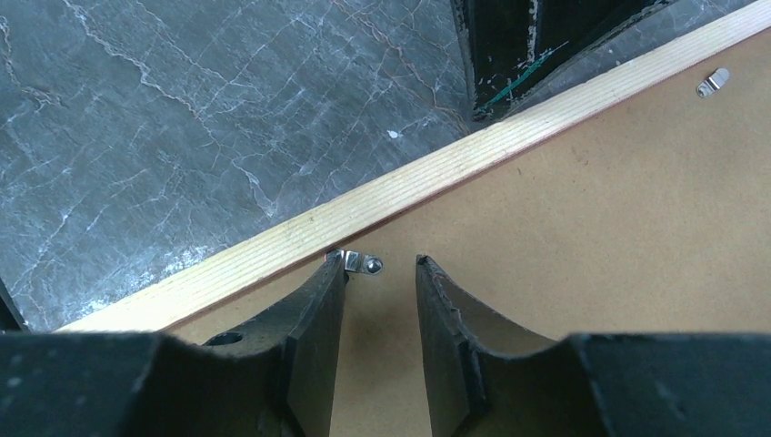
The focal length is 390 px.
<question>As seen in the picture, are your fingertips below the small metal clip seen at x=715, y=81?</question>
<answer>yes</answer>
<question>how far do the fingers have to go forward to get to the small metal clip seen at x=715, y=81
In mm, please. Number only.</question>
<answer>104</answer>
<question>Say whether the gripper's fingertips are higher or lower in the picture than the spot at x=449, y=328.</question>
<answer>higher</answer>
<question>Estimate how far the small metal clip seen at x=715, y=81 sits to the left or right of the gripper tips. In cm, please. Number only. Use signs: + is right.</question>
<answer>18</answer>
